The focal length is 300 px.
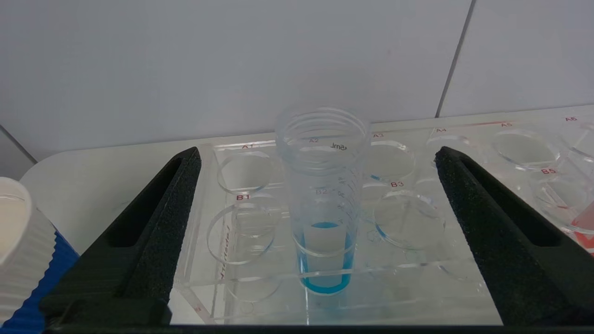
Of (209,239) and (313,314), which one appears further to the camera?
(209,239)

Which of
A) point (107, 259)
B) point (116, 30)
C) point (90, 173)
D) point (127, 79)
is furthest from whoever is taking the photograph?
point (90, 173)

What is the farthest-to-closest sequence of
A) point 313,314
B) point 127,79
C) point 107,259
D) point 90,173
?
point 90,173 > point 127,79 > point 313,314 > point 107,259

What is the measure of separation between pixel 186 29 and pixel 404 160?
20.7 cm

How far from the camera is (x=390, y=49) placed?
0.246 metres

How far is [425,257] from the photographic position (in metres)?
0.198

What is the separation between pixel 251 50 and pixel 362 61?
3.65 inches

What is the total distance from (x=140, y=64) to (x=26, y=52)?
0.281ft

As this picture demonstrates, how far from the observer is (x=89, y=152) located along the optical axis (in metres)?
0.304

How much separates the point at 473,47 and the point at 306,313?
24.6 centimetres

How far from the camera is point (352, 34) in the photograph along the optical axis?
236 mm

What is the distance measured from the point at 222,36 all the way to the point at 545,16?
25.4cm

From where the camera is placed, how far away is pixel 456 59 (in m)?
0.255

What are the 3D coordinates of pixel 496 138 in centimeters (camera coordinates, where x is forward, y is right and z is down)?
(28.0, 19.1, -2.5)

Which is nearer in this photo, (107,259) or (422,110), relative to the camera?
(107,259)

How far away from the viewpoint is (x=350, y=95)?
0.899 ft

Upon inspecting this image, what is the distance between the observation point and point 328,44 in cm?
24.1

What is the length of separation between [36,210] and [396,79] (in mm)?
260

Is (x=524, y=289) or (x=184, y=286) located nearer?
(x=524, y=289)

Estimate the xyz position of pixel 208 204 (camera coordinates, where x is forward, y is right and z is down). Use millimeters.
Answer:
(251, -72, 33)

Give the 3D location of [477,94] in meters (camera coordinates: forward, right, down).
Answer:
(0.282, 0.174, -0.067)

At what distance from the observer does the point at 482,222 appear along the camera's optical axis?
0.088m

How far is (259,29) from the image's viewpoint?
0.230 metres
